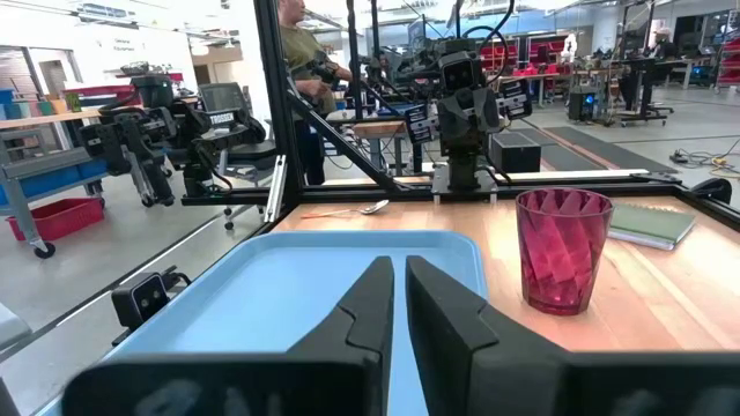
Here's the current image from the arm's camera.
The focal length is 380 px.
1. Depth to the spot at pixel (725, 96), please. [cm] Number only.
524.8
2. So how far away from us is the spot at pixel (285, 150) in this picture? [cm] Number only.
78.4
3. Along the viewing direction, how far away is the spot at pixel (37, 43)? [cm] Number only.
413.2
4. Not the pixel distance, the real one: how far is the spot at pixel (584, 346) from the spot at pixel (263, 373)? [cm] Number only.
39.1
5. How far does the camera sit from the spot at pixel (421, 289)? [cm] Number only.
9.1
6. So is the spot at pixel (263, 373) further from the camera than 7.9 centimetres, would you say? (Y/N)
N
